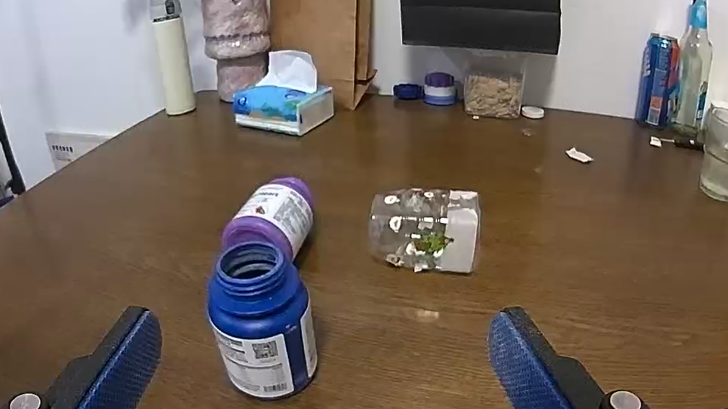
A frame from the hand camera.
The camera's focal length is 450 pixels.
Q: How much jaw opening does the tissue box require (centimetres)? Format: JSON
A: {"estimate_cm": 7.2}
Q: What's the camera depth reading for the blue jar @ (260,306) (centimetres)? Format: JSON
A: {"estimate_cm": 24.6}
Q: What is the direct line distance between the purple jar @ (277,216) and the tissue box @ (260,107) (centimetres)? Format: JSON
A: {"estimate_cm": 36.7}
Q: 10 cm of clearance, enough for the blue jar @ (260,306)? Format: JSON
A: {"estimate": true}
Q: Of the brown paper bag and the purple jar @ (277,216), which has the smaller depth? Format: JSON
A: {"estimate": "purple jar"}
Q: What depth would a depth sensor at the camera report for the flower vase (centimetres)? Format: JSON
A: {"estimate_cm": 80.6}
